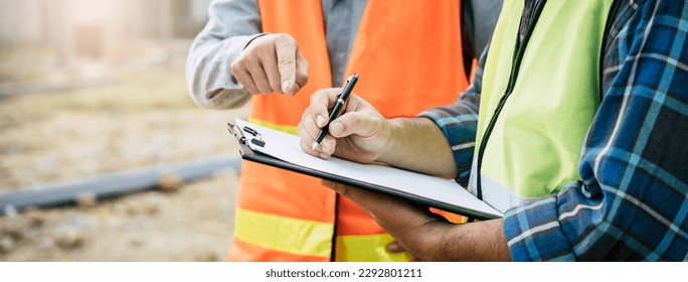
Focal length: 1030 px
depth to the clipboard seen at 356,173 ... 1085 millimetres
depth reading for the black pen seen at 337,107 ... 1134 millimetres
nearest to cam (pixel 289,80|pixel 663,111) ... Pixel 663,111
